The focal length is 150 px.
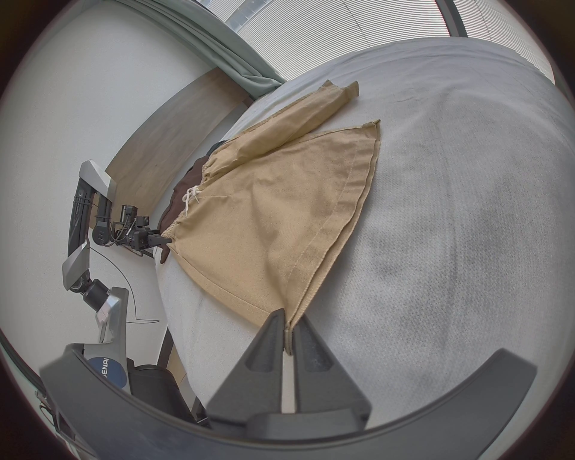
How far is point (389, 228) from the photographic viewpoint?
0.10 metres

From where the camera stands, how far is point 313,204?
0.15 metres

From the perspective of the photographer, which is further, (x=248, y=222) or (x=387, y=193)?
(x=248, y=222)

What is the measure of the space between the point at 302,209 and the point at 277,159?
12.7 centimetres

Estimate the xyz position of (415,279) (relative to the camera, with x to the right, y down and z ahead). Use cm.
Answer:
(7.6, 2.9, 7.3)

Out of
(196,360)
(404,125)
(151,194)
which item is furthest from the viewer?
(151,194)

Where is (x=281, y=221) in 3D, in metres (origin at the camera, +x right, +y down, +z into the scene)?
(-0.005, -0.009, 0.155)

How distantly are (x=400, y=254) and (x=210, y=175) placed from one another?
41.2 centimetres

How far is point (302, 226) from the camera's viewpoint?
0.450ft

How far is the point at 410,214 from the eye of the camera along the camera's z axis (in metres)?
0.09

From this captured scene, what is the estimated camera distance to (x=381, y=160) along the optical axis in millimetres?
126

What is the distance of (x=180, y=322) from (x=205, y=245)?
0.483ft

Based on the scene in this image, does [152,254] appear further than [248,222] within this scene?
Yes

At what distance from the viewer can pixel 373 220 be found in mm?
109

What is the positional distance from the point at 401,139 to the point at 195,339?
343mm

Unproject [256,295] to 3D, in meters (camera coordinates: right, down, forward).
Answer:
(-0.027, 0.059, 0.134)

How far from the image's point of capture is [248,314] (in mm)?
128

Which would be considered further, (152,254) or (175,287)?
(152,254)

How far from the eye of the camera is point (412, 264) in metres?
0.08

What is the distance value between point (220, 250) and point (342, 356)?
185 millimetres

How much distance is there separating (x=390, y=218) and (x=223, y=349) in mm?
198

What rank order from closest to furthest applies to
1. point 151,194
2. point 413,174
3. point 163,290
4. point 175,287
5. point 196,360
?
1. point 413,174
2. point 196,360
3. point 175,287
4. point 163,290
5. point 151,194

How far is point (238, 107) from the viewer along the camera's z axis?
1.04 meters
